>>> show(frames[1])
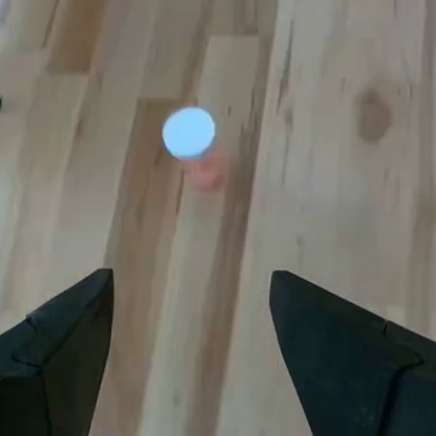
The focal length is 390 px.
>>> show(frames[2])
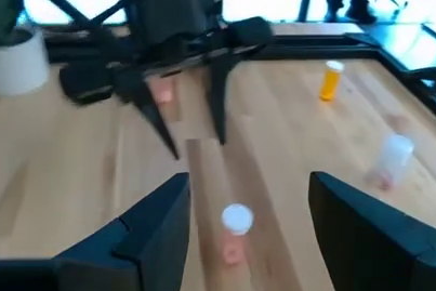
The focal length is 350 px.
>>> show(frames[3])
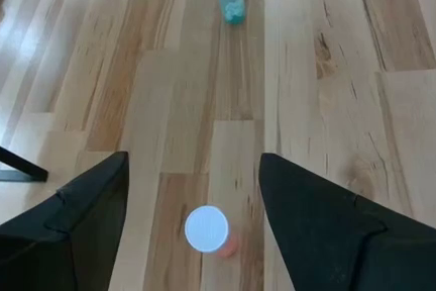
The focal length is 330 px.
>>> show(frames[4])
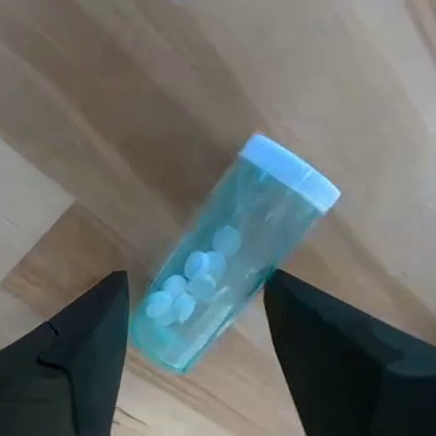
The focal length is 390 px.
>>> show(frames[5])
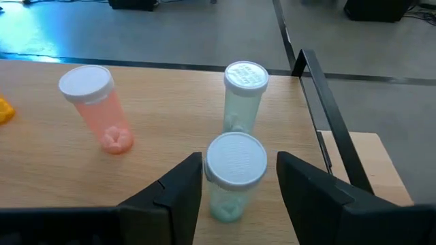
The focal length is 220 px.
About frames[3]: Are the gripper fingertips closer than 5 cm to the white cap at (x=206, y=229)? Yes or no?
no
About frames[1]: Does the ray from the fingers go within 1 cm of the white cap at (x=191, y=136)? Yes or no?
no
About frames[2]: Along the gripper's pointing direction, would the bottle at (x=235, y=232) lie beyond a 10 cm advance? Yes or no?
yes
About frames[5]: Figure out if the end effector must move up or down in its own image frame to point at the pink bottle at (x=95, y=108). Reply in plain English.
For the fingers to point right at the pink bottle at (x=95, y=108), the wrist-cam view says move up.
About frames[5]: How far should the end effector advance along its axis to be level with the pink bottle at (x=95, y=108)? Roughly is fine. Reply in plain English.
For the fingertips to be even with the pink bottle at (x=95, y=108), the arm must advance 2 cm.
